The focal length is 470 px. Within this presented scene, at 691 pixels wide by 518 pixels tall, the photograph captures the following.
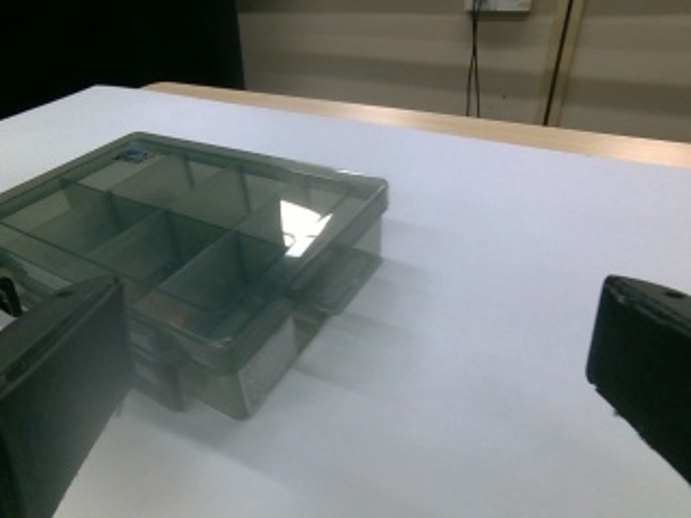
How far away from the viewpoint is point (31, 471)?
58 millimetres

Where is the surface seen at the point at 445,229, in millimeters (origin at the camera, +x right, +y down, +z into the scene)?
(60, -18, 286)

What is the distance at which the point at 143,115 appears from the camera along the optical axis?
0.488 m

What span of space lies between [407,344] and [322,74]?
61.66 inches

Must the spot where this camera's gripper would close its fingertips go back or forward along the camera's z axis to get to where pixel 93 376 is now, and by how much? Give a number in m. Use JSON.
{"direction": "back", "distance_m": 0.039}

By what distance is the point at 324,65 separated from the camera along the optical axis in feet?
5.253

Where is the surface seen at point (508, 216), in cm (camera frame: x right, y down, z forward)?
(10.0, -2.6, 29.5)

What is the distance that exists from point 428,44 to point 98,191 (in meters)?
1.385

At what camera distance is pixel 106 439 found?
177mm

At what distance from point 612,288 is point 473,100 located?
1527 millimetres

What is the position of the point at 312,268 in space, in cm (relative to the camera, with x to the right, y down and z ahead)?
(-1.4, 0.4, 19.4)

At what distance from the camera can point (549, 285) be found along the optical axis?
24.1cm

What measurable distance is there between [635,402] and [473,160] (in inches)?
11.77

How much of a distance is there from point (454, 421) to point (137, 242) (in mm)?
168

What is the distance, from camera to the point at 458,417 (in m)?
0.181

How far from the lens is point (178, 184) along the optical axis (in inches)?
11.88

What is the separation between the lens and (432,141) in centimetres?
39.1

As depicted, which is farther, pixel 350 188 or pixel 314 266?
pixel 350 188

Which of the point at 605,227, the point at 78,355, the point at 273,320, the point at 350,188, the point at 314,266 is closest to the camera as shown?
the point at 78,355

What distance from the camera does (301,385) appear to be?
0.195 metres

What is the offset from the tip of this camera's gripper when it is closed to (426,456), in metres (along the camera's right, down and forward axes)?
(0.027, 0.064, 0.055)

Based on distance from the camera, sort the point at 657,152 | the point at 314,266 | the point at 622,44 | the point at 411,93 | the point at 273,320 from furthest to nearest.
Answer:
the point at 411,93, the point at 622,44, the point at 657,152, the point at 314,266, the point at 273,320

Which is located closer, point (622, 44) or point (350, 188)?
point (350, 188)

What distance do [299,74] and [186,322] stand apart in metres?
1.642

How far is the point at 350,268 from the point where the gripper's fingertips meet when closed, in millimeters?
117

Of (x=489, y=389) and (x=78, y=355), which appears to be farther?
(x=489, y=389)

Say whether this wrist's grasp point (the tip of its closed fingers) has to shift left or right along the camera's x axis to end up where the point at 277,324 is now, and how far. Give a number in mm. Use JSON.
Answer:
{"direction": "left", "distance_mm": 27}
